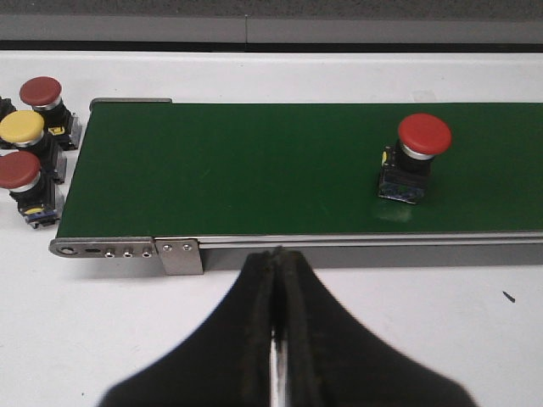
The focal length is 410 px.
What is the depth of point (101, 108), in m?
0.403
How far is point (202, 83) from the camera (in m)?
0.524
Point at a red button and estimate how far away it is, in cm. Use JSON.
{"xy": [425, 133], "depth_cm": 31.6}
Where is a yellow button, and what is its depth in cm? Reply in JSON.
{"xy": [21, 126], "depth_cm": 37.7}
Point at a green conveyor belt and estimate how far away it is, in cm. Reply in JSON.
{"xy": [165, 169], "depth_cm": 36.7}
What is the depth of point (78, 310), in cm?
36.1
